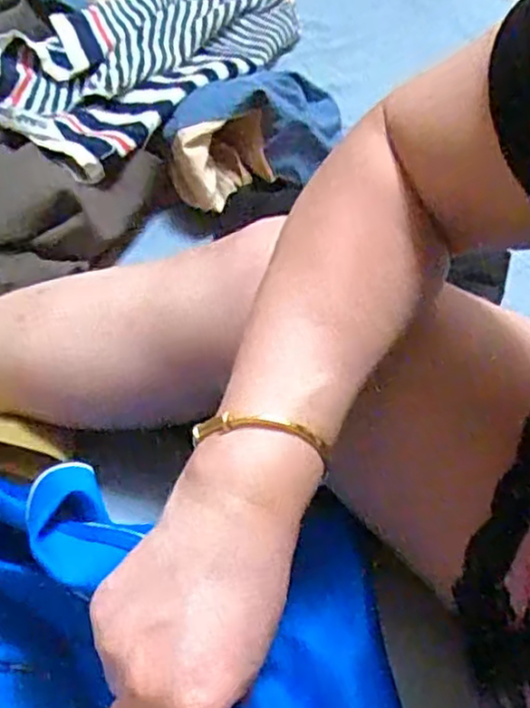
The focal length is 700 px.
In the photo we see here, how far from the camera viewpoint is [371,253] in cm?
37.5

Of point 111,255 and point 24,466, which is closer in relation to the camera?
point 24,466

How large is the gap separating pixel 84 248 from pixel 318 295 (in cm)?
32.8

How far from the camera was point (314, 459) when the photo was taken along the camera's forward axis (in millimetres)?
324

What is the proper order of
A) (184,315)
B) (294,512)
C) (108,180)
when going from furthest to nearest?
(108,180), (184,315), (294,512)

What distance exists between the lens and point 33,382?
497mm

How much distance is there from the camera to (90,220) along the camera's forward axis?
62.4 centimetres

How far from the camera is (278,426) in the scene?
318 mm

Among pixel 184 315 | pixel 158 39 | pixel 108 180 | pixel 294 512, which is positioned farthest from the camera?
pixel 158 39

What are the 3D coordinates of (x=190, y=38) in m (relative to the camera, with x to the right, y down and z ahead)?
(-0.082, -0.340, 0.783)

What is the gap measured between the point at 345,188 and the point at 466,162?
0.202ft

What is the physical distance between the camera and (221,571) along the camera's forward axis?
0.301 m

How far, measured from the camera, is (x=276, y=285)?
37.3cm

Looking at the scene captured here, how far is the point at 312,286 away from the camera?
36.8 centimetres

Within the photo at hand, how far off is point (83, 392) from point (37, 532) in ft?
0.445

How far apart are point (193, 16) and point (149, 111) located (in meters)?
0.200

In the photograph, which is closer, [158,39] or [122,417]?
[122,417]

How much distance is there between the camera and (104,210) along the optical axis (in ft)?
2.069

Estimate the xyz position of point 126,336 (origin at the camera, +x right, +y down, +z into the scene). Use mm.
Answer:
(-97, -12, 486)

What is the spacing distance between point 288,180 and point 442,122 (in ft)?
1.102

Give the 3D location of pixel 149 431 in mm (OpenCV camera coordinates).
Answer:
(-86, 57, 511)

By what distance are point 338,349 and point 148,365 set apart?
188mm

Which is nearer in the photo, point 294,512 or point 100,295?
point 294,512
